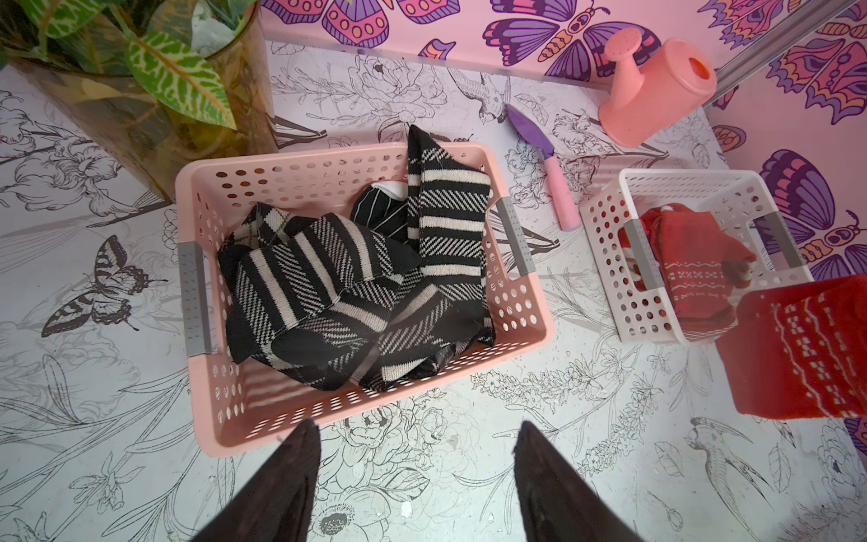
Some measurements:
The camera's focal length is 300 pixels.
Tell me how much farther the gripper must advance to line up with the black-and-white socks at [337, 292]. A rough figure will do. Tell me briefly. 16 cm from the fingertips.
Sideways distance, fingertips to the pink basket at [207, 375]? A rough figure will do. Reply in plain English. 14 cm to the left to line up with the pink basket.
What's the horizontal offset of the black-and-white socks from the tool tip in this view? A rough figure will do. Tell me briefly. Should be 7 cm to the left.
Report the distance the pink basket lies ahead of the fingertips along the gripper's heading. A rough figure will do. Tell me briefly. Approx. 9 cm.
